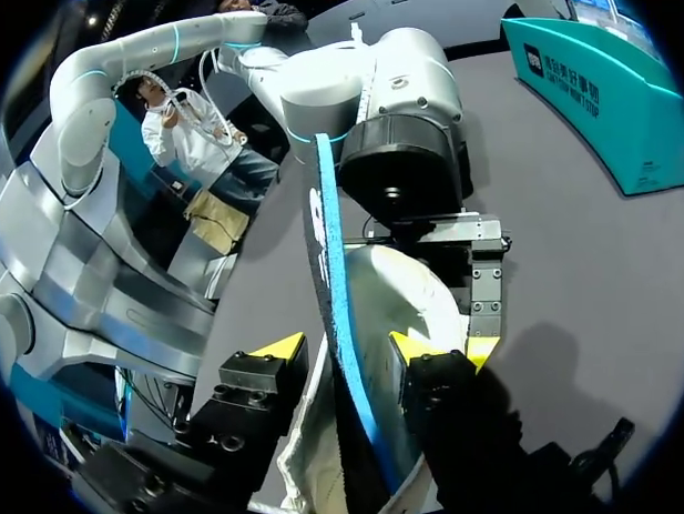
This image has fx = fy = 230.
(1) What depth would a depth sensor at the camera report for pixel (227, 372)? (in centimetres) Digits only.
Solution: 7.7
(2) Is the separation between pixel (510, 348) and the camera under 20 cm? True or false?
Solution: true
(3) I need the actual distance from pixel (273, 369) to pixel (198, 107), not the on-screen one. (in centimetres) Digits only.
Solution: 154.6
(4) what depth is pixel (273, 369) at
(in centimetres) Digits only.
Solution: 8.1
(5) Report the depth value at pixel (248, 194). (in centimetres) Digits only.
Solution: 144.5
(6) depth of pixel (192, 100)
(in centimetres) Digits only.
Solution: 94.7
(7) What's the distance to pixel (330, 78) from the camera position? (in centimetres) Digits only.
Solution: 19.3
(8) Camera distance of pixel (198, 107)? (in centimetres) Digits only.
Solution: 99.7
